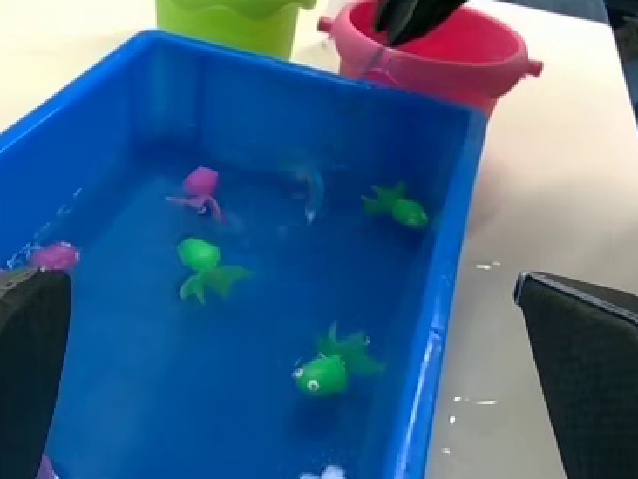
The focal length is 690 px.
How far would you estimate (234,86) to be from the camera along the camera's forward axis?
0.395 m

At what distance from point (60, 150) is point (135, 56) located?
8.2 cm

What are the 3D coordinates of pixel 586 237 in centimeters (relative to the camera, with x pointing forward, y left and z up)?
(43.3, -16.4, 0.1)

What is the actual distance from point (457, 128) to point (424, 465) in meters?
0.214

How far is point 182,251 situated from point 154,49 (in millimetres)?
127

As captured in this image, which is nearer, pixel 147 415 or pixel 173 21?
pixel 147 415

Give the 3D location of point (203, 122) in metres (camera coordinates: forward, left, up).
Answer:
(0.409, 0.070, 0.070)

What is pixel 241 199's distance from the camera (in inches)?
15.34

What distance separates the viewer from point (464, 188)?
1.009ft

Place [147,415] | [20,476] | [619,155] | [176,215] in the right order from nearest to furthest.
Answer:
[20,476], [147,415], [176,215], [619,155]

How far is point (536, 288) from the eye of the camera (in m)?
0.099

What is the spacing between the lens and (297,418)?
0.864 ft

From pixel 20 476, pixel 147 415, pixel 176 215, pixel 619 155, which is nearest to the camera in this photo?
pixel 20 476

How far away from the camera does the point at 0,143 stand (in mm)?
278

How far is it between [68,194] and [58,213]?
0.011 meters

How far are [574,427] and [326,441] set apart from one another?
179 mm

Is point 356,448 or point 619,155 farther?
point 619,155

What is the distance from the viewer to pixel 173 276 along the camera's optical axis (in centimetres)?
32.6

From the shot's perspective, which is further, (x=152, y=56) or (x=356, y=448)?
(x=152, y=56)

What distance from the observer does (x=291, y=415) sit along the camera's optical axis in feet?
0.865

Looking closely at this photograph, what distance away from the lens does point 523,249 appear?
15.99 inches

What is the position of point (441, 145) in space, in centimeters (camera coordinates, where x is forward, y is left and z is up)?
(37.2, -6.4, 5.0)
